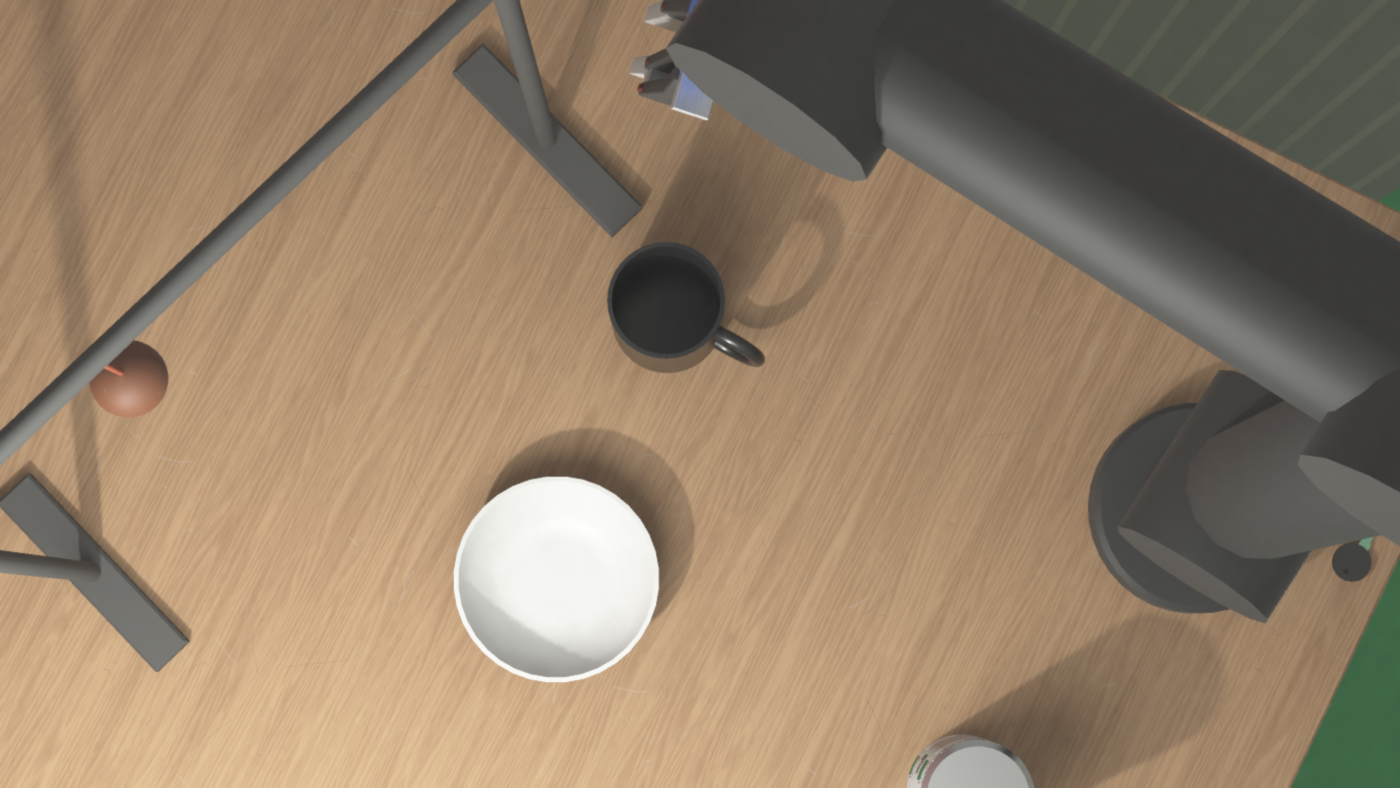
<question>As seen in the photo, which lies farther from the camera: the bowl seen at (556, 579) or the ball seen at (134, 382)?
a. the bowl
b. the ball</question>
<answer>a. the bowl</answer>
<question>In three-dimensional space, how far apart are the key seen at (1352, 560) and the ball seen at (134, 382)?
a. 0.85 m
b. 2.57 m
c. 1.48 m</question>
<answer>a. 0.85 m</answer>
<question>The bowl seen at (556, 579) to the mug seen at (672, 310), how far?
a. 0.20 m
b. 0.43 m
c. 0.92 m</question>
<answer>a. 0.20 m</answer>
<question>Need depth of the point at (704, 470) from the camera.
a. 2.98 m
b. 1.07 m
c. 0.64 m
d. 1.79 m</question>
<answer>d. 1.79 m</answer>
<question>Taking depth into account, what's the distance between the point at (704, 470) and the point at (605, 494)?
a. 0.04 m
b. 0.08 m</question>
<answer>b. 0.08 m</answer>
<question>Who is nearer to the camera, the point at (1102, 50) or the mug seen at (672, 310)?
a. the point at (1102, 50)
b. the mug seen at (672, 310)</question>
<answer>b. the mug seen at (672, 310)</answer>
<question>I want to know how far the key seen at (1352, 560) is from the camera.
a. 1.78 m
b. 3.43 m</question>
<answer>a. 1.78 m</answer>
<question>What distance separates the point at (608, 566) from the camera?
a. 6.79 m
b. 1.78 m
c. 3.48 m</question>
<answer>b. 1.78 m</answer>
